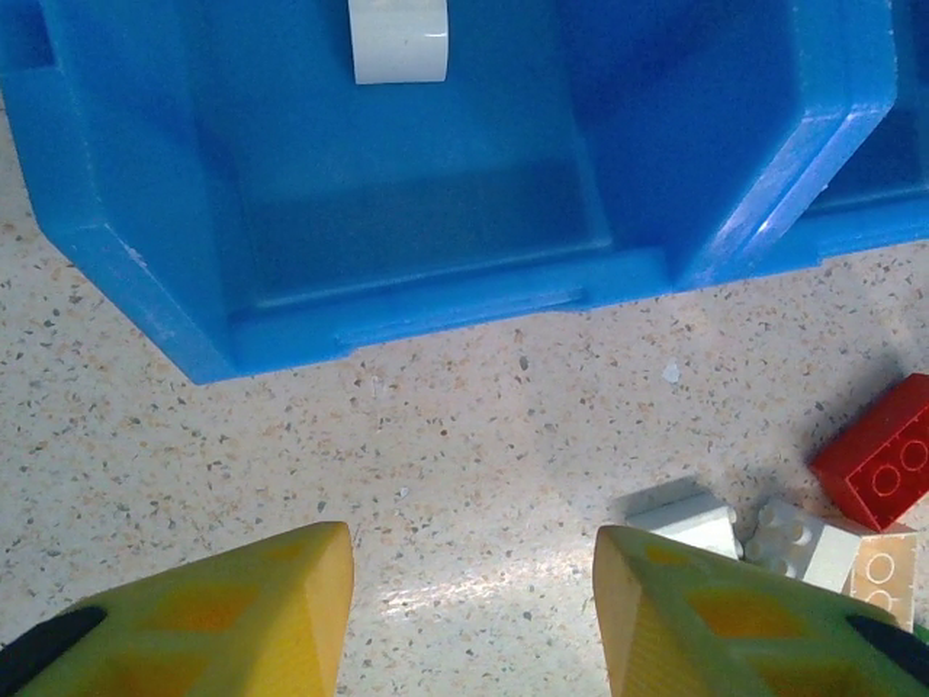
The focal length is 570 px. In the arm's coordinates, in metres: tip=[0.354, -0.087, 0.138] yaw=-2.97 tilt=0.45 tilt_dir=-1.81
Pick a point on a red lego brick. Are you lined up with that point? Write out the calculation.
Red lego brick: at (873, 471)
Spot straight below the gripper: (410, 418)
Offset right in the image ≈ 0.187 m
Offset up in the image ≈ -0.023 m
Image right, in the arm's axes = (cos(yaw), sin(yaw)) = (cos(-2.97), sin(-2.97)) = (-0.985, -0.171)
Image up, in the arm's axes = (-sin(yaw), cos(yaw)) = (0.171, -0.985)
Move = offset right × image right + offset up × image up = 0.187 × (-0.985, -0.171) + (-0.023) × (0.171, -0.985) = (-0.188, -0.009) m
Goal = tip + move = (0.354, -0.087) + (-0.188, -0.009) = (0.166, -0.096) m
Distance to move = √((-0.188)² + (-0.009)²) = 0.188 m
Lined up (within 0.02 m)? 0.188 ≥ 0.02, so no
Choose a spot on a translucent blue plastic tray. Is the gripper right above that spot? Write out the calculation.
Translucent blue plastic tray: at (279, 214)
Spot straight below the gripper: (410, 418)
Offset right in the image ≈ -0.047 m
Offset up in the image ≈ 0.075 m
Image right, in the arm's axes = (cos(yaw), sin(yaw)) = (cos(-2.97), sin(-2.97)) = (-0.985, -0.171)
Image up, in the arm's axes = (-sin(yaw), cos(yaw)) = (0.171, -0.985)
Move = offset right × image right + offset up × image up = -0.047 × (-0.985, -0.171) + 0.075 × (0.171, -0.985) = (0.059, -0.066) m
Goal = tip + move = (0.354, -0.087) + (0.059, -0.066) = (0.413, -0.153) m
Distance to move = √(0.059² + (-0.066)²) = 0.089 m
Lined up (within 0.02 m)? 0.089 ≥ 0.02, so no
